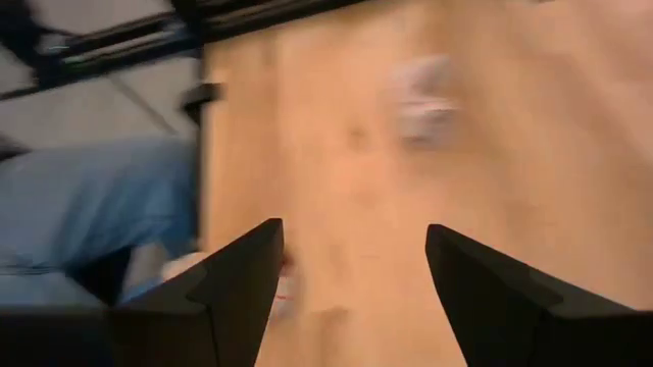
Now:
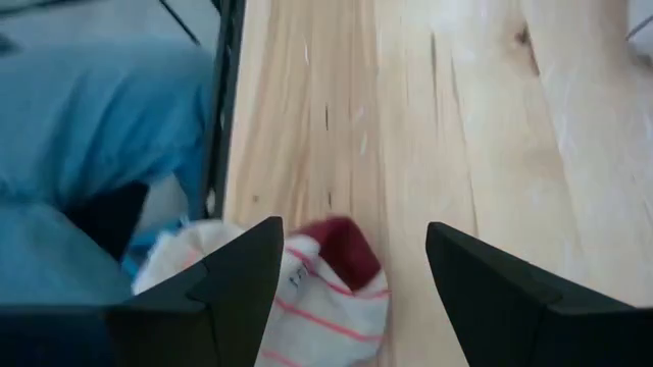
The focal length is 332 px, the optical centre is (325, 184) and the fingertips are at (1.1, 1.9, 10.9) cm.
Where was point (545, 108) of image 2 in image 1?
[371, 171]
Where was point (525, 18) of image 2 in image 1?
[359, 124]
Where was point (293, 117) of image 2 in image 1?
[241, 185]
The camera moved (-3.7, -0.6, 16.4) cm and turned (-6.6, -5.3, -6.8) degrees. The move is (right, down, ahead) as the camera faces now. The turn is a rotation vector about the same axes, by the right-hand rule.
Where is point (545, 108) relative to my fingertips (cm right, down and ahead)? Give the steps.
In image 1: (371, 171)
Lens distortion: small
Without the rotation = (371, 171) rotated by (6.6, 5.3, 6.8) degrees = (407, 139)
Shift in x = 407 - 545 = -138 px
Pixels from centre = 407 - 325 = 82 px
Depth = (focal length * move right - pixels from centre * move ahead) / shift = (332 * (-3.7) - 82 * 16.4) / (-138) = (-1228.4 - 1344.8) / (-138) = -2573.2 / (-138) = 18.6 cm
Right of the camera: about 12.5 cm
Down from the camera: about -4.3 cm
Offset = (right, down, depth) - fingertips = (12.5, -4.3, 18.6) - (1.1, 1.9, 10.9) = (11.4, -6.2, 7.7) cm
Between the fingers? no
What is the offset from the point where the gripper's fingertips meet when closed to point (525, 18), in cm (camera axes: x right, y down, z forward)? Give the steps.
In image 1: (359, 124)
Lens distortion: small
Without the rotation = (359, 124) rotated by (6.6, 5.3, 6.8) degrees = (401, 89)
Shift in x = 401 - 525 = -124 px
Pixels from centre = 401 - 325 = 76 px
Depth = (focal length * move right - pixels from centre * move ahead) / shift = (332 * (-3.7) - 76 * 16.4) / (-124) = (-1228.4 - 1246.4) / (-124) = -2474.8 / (-124) = 20.0 cm
Right of the camera: about 12.3 cm
Down from the camera: about -10.2 cm
Offset = (right, down, depth) - fingertips = (12.3, -10.2, 20.0) - (1.1, 1.9, 10.9) = (11.2, -12.1, 9.1) cm
Between the fingers? no
